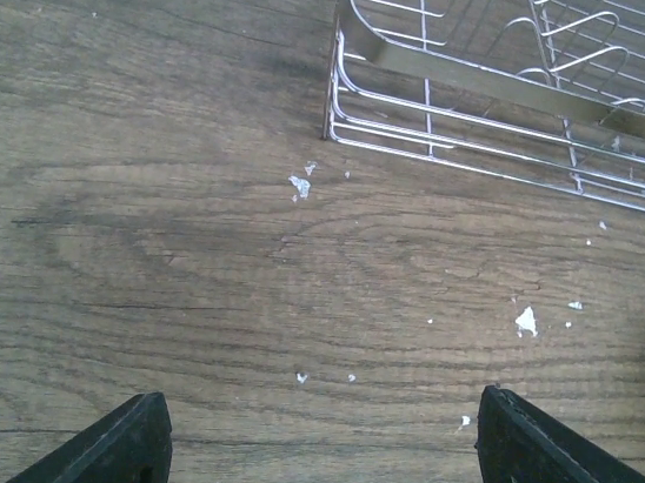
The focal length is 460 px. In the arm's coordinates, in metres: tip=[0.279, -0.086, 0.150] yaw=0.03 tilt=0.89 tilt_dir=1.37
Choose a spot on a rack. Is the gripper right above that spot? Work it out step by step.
Rack: at (532, 44)
Going straight down, the gripper lands at: (246, 442)
Gap right in the image: about 0.229 m
Gap up in the image: about 0.318 m
Image right, in the arm's axes = (cos(yaw), sin(yaw)) = (cos(0.03), sin(0.03)) = (1.000, 0.030)
Image up, in the arm's axes = (-sin(yaw), cos(yaw)) = (-0.030, 1.000)
Move = gap right * image right + gap up * image up = 0.229 * (1.000, 0.030) + 0.318 * (-0.030, 1.000) = (0.219, 0.325) m
New position = tip + move = (0.279, -0.086) + (0.219, 0.325) = (0.498, 0.239) m
Length of the move = sqrt(0.219^2 + 0.325^2) = 0.392 m
Lined up (within 0.02 m)? 0.392 >= 0.02, so no
